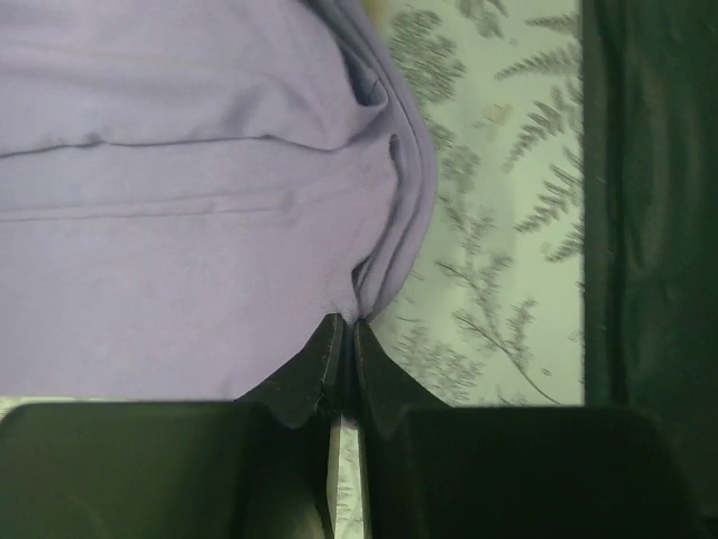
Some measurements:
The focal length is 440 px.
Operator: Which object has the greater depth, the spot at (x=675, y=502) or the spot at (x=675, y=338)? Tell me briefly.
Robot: The spot at (x=675, y=338), by depth.
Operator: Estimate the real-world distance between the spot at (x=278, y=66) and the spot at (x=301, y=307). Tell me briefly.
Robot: approx 119 mm
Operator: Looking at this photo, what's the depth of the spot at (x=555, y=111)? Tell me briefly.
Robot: About 201 mm.
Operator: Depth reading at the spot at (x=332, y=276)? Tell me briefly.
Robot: Roughly 218 mm.
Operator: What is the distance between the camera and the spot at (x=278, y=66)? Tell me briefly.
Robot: I'd estimate 216 mm.
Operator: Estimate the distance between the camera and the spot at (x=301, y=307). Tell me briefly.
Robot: 224 mm, roughly.
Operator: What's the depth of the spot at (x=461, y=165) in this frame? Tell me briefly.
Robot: Depth: 209 mm.
